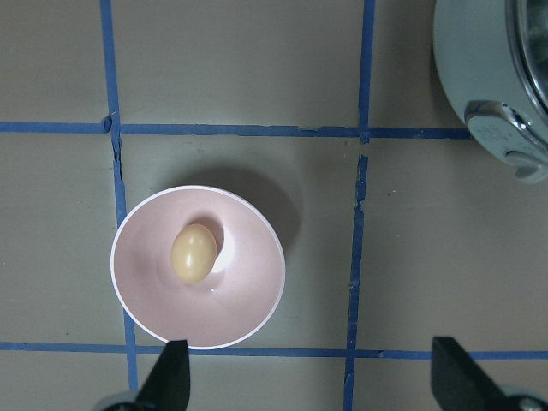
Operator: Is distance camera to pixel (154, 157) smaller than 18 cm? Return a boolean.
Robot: False
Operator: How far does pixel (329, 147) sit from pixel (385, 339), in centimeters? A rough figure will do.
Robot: 22
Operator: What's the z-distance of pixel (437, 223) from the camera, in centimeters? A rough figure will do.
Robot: 40
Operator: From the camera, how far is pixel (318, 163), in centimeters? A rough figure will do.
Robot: 39
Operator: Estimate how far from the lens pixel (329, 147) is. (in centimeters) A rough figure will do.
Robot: 39
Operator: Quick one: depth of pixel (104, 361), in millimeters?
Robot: 441
